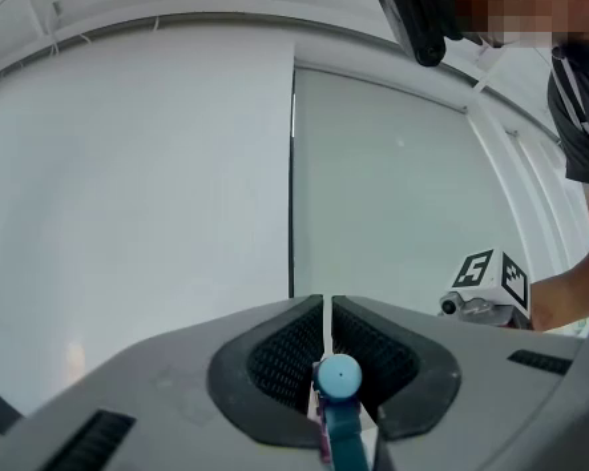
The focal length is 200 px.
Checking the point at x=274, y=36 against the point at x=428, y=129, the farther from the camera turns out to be the point at x=428, y=129.
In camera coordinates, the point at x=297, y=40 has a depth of 883 millimeters.
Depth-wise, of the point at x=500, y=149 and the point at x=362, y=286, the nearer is the point at x=362, y=286.
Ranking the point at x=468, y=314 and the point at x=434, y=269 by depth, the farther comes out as the point at x=434, y=269.
